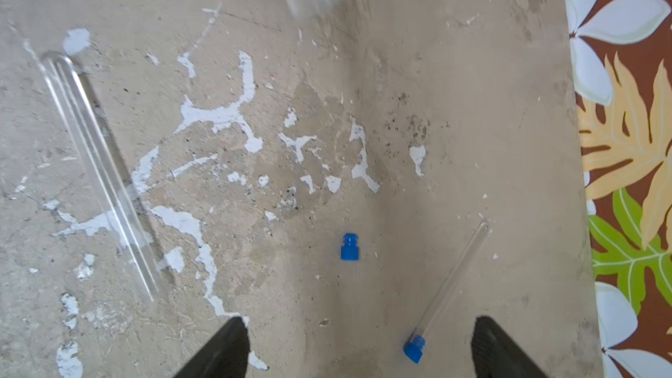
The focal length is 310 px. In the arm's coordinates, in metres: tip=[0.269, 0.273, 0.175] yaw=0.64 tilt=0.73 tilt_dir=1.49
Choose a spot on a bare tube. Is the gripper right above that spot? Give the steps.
Bare tube: at (101, 172)
Where the gripper would land: (253, 243)
Gap right in the picture ≈ -0.094 m
Gap up in the picture ≈ 0.048 m
Picture right, in the arm's axes = (cos(yaw), sin(yaw)) = (cos(0.64), sin(0.64)) = (0.802, 0.597)
Picture up, in the arm's axes = (-sin(yaw), cos(yaw)) = (-0.597, 0.802)
Move = gap right × picture right + gap up × picture up = -0.094 × (0.802, 0.597) + 0.048 × (-0.597, 0.802) = (-0.104, -0.018) m
New position = tip + move = (0.269, 0.273) + (-0.104, -0.018) = (0.165, 0.255) m
Distance to move = √((-0.104)² + (-0.018)²) = 0.106 m
Lined up (within 0.02 m)? 0.106 ≥ 0.02, so no
